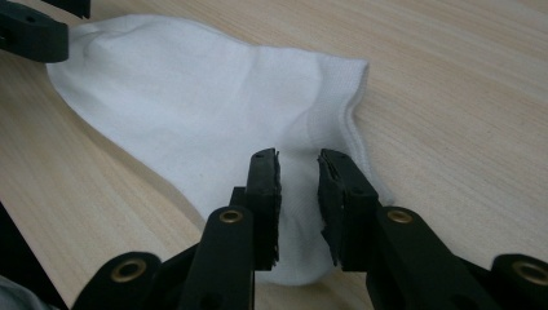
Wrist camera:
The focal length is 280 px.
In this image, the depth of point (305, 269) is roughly 8.8 centimeters.
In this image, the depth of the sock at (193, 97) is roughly 14.2 centimeters.
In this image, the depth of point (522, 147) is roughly 11.1 centimeters.
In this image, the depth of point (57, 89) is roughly 15.7 centimeters.
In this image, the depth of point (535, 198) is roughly 10.3 centimeters.
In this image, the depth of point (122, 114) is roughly 14.4 centimeters.
